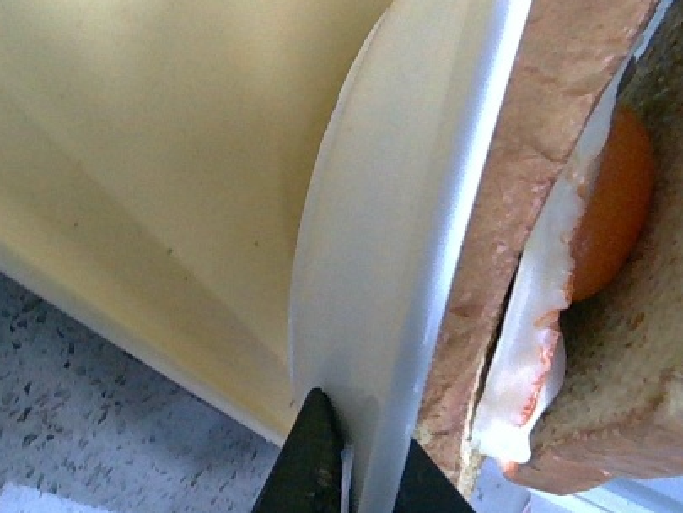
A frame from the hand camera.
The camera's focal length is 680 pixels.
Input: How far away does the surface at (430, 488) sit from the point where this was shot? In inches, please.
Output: approx. 3.0 in
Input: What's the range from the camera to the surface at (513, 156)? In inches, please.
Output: approx. 3.8 in
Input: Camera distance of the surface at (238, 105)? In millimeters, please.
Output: approx. 121 mm
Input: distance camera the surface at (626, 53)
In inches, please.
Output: approx. 3.4 in
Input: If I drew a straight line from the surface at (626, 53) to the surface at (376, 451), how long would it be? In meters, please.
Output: approx. 0.056 m
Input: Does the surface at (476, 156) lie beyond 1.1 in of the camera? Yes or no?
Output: yes
